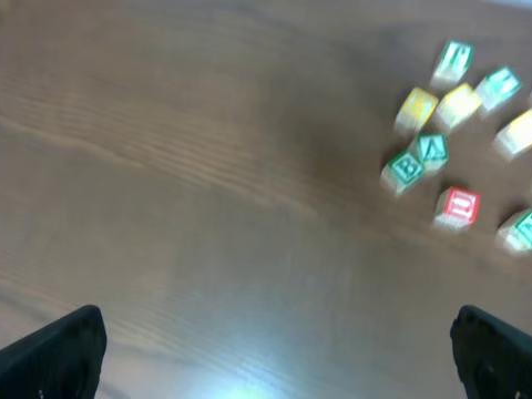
How far is it, along the gripper's heading, from the fingertips to the cube at pixel (x=401, y=173)?
A: 14 cm
B: 28 cm
-> B
Must the jaws be moved left so they line up with the cube at pixel (x=401, y=173)?
A: Yes
B: No
-> B
Is the gripper going to be short of the block at pixel (x=528, y=129) even after moving 60 cm in the direction it points?
A: Yes
B: No
-> B
For alignment with the block at pixel (x=528, y=129), would you move the gripper left or right?
A: left
B: right
-> B
